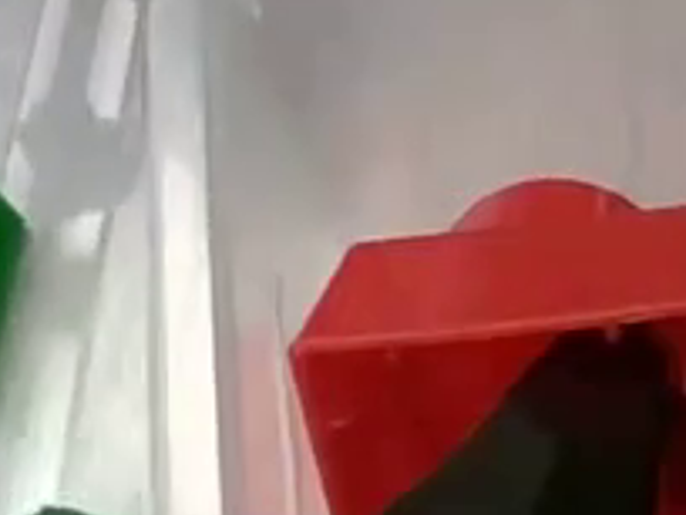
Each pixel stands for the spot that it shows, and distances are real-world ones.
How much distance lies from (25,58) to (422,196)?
149mm

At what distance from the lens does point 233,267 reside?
199mm

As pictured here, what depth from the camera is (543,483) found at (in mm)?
65

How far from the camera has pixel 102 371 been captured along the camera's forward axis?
1.130 ft

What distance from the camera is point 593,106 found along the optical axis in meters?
0.377

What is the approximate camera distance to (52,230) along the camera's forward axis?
14.52 inches

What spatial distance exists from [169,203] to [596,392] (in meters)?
0.132

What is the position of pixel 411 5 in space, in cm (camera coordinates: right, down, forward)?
(1.6, -5.6, 23.9)

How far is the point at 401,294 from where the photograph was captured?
0.330ft

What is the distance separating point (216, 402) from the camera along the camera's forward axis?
182mm

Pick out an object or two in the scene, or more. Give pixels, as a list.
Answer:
- red block [546,314]

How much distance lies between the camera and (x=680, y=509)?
89 mm

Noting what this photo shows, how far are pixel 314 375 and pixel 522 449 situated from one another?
0.030 metres

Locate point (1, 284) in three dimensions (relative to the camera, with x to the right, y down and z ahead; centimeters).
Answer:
(-10.0, 0.7, 35.5)
